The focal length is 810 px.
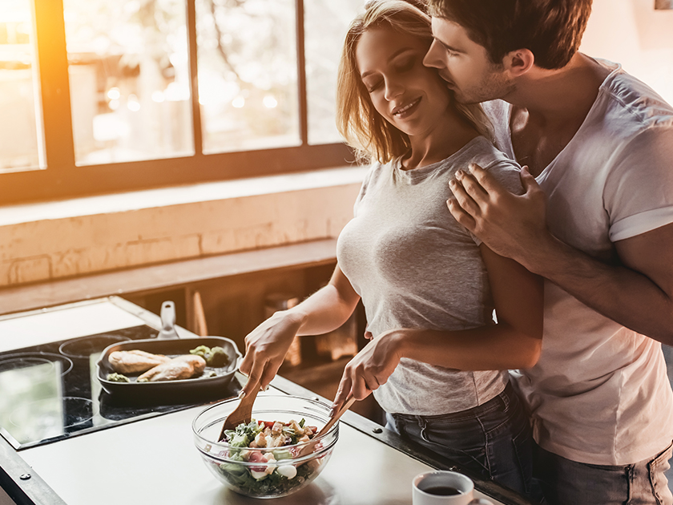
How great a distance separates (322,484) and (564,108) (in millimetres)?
788

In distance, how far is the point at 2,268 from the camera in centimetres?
301

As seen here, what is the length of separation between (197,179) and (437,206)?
2.54m

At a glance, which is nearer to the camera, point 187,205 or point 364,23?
point 364,23

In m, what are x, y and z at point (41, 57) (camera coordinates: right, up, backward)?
(-1.23, 0.81, -3.31)

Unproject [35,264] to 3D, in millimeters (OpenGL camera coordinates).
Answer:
(-1162, -45, -3079)

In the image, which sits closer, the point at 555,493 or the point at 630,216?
the point at 630,216

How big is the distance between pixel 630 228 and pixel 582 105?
258 millimetres

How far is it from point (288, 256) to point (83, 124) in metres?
1.12

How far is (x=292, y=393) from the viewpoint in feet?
5.93

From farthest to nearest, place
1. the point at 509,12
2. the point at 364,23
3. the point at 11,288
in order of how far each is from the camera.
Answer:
1. the point at 11,288
2. the point at 364,23
3. the point at 509,12

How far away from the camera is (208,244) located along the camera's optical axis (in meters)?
3.49

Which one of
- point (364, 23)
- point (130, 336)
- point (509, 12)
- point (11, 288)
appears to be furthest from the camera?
point (11, 288)

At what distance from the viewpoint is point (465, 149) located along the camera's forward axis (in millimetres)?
1508

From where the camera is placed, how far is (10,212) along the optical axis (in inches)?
126

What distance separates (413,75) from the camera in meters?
1.52

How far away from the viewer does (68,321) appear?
8.12 feet

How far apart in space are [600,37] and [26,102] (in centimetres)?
264

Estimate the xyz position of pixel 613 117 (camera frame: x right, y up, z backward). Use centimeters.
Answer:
(46, 22, -136)

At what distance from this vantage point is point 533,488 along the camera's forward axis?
63.6 inches

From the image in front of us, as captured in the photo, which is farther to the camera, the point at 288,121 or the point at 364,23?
the point at 288,121

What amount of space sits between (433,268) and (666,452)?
58 cm

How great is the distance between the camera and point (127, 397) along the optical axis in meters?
1.81
